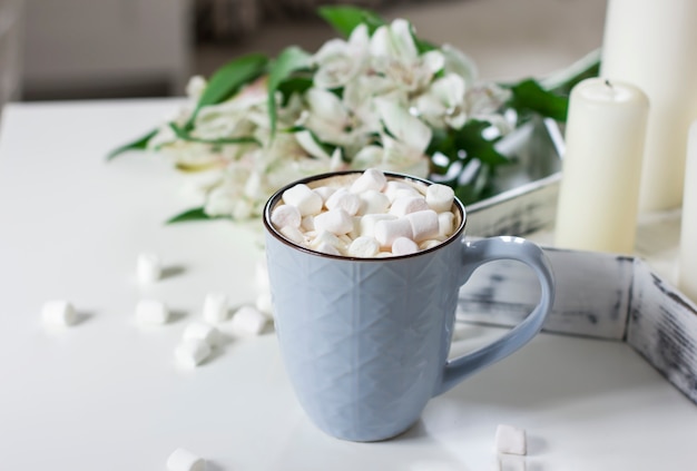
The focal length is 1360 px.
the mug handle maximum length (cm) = 8
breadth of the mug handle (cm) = 4
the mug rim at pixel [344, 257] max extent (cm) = 9
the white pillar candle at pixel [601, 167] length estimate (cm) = 9
